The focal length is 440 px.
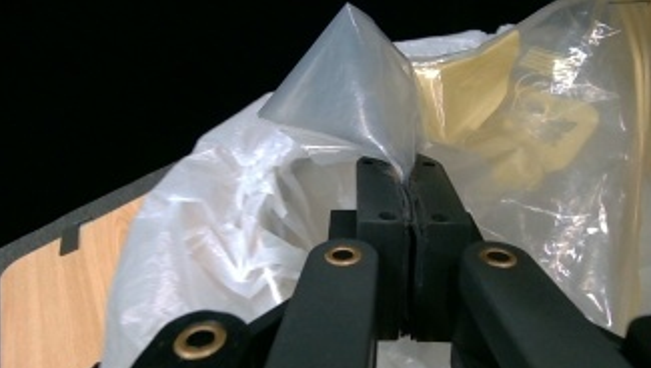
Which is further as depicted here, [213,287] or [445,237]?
[213,287]

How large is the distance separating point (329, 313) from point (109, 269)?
1.637 ft

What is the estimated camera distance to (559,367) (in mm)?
50

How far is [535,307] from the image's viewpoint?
60mm

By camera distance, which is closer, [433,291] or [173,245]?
[433,291]

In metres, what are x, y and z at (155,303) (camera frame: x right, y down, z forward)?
(-0.046, 0.033, 0.124)

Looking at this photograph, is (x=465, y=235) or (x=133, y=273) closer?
(x=465, y=235)

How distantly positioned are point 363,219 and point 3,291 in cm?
56.1

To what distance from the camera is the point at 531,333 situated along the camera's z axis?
55 millimetres

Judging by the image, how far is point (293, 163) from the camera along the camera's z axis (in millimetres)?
162

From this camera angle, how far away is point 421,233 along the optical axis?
0.266ft

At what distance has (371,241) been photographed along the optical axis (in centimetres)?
8.1

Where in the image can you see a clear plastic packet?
[539, 125]

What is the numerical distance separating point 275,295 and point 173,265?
3.2 centimetres

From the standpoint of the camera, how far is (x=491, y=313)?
0.061 metres

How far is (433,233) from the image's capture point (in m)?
0.079

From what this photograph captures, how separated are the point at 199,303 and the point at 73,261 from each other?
0.461 m

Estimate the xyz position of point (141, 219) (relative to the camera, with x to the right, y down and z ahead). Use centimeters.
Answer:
(-6.2, 1.2, 15.2)
